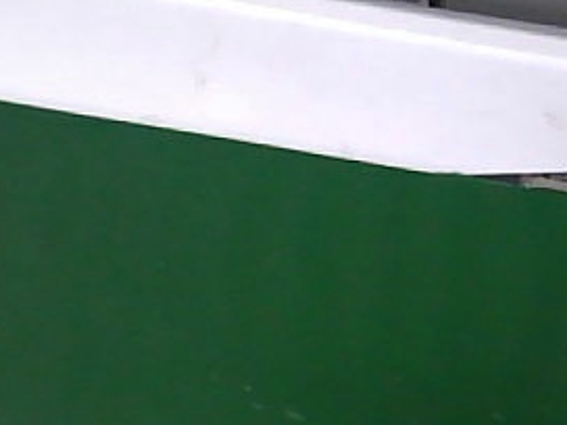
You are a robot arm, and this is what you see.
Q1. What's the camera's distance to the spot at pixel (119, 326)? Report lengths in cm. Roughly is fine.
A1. 33 cm.

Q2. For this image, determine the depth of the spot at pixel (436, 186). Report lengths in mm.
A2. 368 mm.

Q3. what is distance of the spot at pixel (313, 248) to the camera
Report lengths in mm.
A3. 348 mm.

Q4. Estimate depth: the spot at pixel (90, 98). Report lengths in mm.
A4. 489 mm.

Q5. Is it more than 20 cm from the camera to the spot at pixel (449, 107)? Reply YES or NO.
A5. YES.

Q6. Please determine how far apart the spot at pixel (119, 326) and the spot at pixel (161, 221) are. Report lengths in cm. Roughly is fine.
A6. 4 cm.

